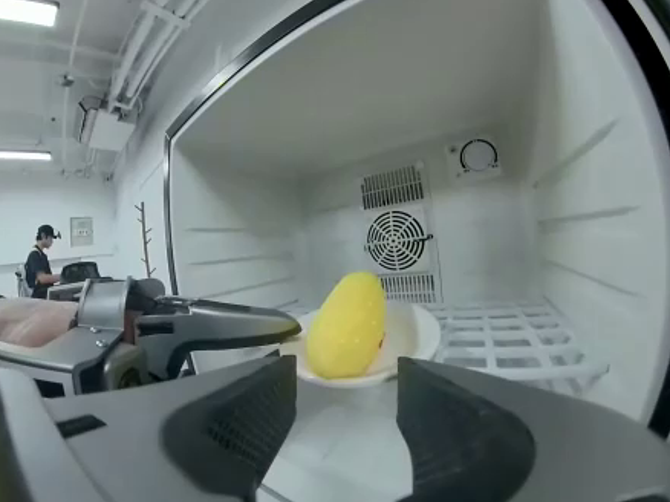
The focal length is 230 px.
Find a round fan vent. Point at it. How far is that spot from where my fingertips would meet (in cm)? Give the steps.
Where the fingertips would meet: pixel (331, 350), depth ≈ 10.7 cm
Round fan vent: pixel (396, 239), depth ≈ 30.9 cm
Forward = object depth - fingertip depth = 30.9 - 10.7 = 20.2 cm
Right of the fingertips ≈ 7.6 cm
Down from the fingertips ≈ -5.6 cm
Distance = √(forward² + right² + down²) = √(20.2² + 7.6² + (-5.6)²) = 22.3 cm
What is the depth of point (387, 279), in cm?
32.0
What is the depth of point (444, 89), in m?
0.185
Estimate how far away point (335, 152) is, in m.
0.317
